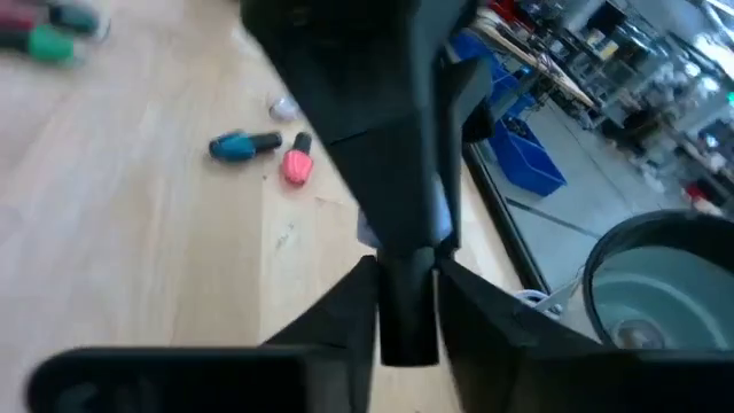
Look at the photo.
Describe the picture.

A black gripper reaches over a light wooden table with small colorful bottles on it, with a bucket and a cluttered workspace to the right.

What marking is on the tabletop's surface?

Light wood grain

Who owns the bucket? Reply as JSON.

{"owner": null, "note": "can't tell from the photo"}

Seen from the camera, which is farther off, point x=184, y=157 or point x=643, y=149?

Point x=643, y=149.

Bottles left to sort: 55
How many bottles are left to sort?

55 bottles

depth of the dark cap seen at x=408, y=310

3.8 inches.

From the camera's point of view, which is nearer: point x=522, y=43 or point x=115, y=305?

Point x=115, y=305.

